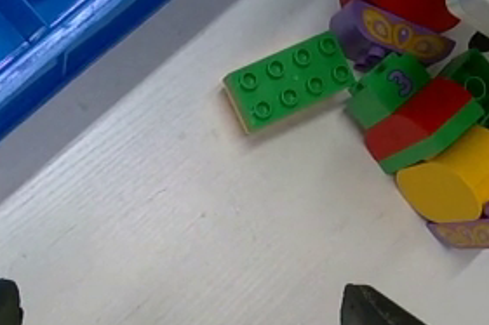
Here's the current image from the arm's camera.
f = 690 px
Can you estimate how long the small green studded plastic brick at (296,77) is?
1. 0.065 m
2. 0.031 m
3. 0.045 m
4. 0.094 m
1
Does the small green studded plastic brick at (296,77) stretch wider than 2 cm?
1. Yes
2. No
1
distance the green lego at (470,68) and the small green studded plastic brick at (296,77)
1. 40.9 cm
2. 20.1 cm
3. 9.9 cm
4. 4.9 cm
3
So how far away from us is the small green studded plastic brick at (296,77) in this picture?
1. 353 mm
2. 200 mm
1
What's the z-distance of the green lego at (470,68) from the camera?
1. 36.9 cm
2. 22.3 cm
1
